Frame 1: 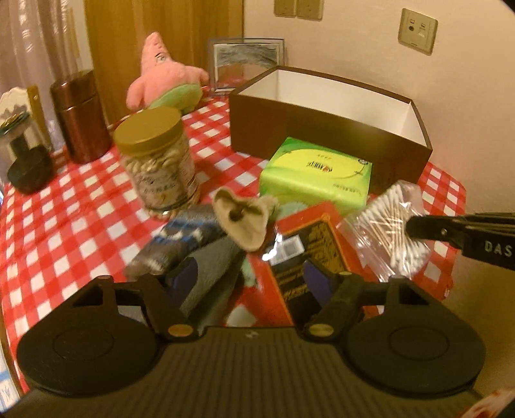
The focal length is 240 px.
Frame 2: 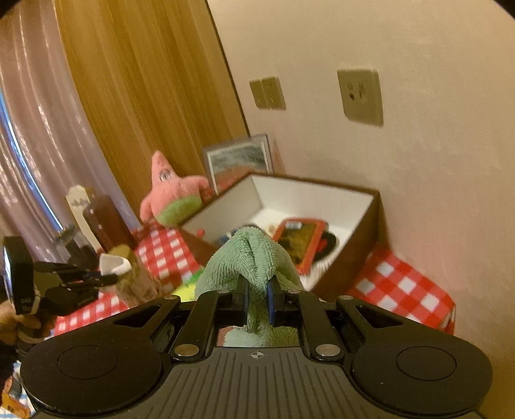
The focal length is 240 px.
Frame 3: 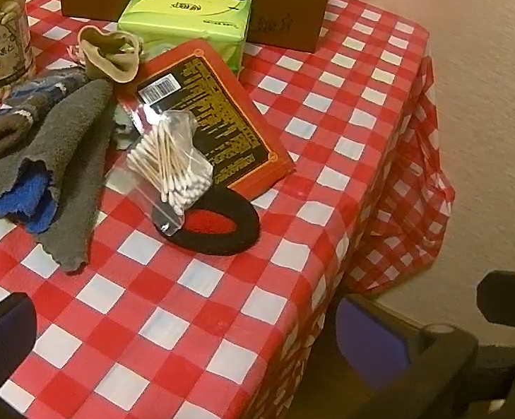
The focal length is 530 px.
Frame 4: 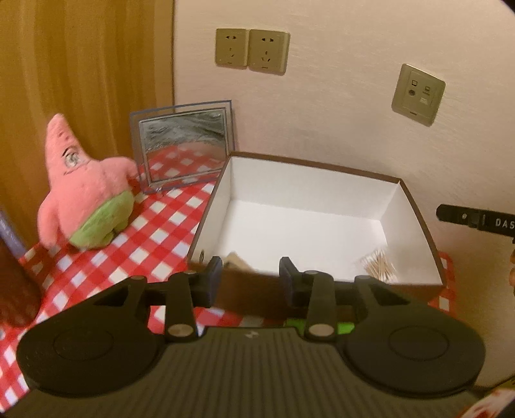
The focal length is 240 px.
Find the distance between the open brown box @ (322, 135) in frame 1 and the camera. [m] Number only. 0.350
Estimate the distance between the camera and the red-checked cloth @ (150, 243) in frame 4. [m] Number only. 0.398
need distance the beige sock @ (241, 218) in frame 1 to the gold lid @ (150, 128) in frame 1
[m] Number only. 0.159
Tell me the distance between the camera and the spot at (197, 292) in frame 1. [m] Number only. 0.197
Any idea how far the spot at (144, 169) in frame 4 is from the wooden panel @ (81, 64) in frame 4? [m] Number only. 0.265
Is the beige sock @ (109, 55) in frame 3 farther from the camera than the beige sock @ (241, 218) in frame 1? Yep
